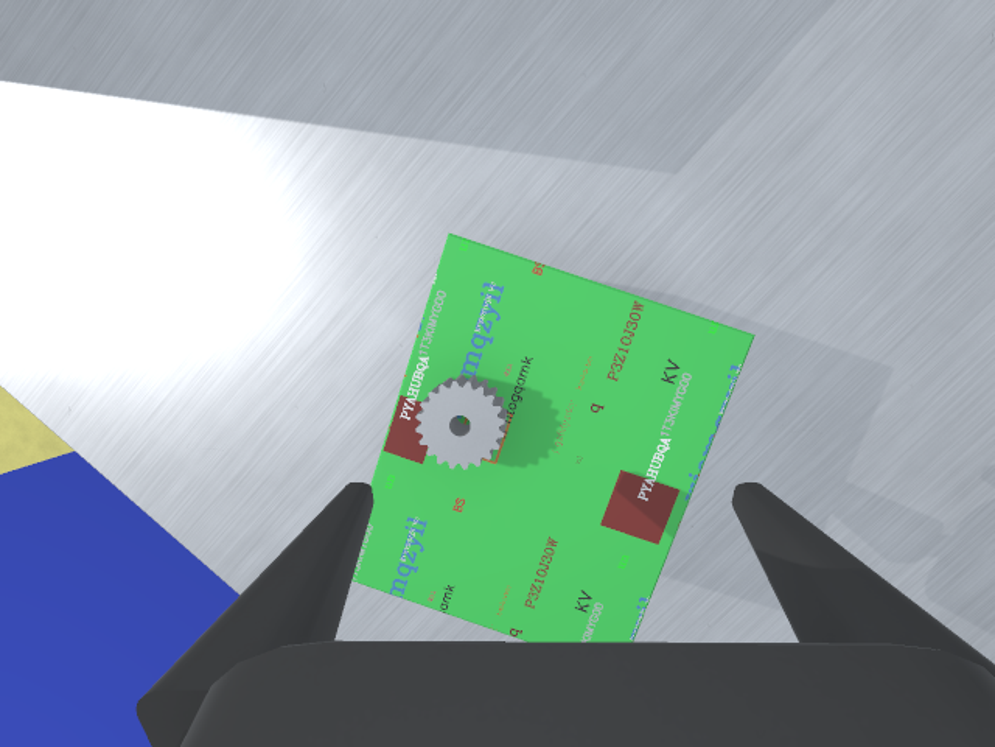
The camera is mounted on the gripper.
> Does the extended centerline of the gripper come within 50 mm of point <653, 119>? (Y/N)
N
> From the jaws, how far left or right is the gear? Report lengths in millimeters.
25 mm left
> For a student exercise: find the displacement, in the gripper frame, from the fingertips to point <38, 207>. Report lengths in millimeters.
248 mm left / 31 mm up / 187 mm forward
> Which way is the box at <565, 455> from the fingertips, left or right, and how far? Report lengths in millimeters.
10 mm right
> Lateral shift needed to align the end effector with point <706, 469>? Report lengths in millimeters.
91 mm right
> Would the hand remain short of the gear following a 60 mm forward move along its axis? (Y/N)
N
